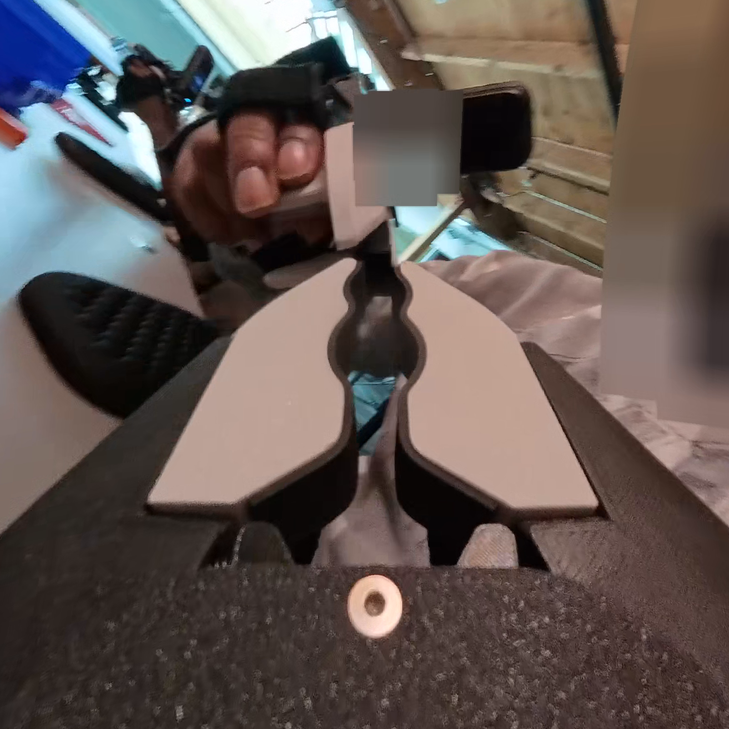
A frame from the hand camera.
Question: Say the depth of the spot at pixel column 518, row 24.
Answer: Roughly 135.9 inches.

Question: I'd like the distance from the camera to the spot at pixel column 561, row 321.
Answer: Roughly 14.1 inches.

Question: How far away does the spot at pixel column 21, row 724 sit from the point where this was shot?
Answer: Roughly 1.9 inches.

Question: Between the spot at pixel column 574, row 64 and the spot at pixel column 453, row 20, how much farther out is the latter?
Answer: Roughly 38.5 inches.

